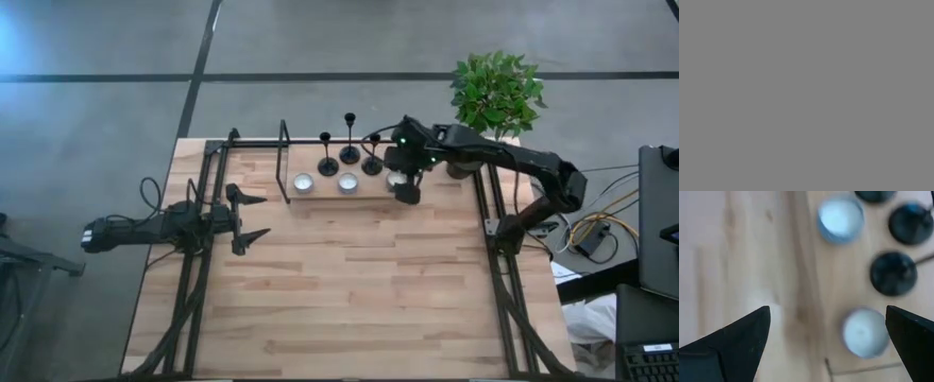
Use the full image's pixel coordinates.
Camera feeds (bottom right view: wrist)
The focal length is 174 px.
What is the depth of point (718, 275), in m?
0.28
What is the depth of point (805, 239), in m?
0.29
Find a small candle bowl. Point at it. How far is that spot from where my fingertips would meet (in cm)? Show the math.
Where the fingertips would meet: at (832, 316), depth ≈ 10.9 cm
Small candle bowl: at (862, 331), depth ≈ 22.6 cm
Ahead = object depth - fingertip depth = 22.6 - 10.9 = 11.7 cm
Right of the fingertips ≈ 5.0 cm
Down from the fingertips ≈ 4.0 cm
Distance = √(ahead² + right² + down²) = √(11.7² + 5.0² + 4.0²) = 13.3 cm
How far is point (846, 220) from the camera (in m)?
0.22
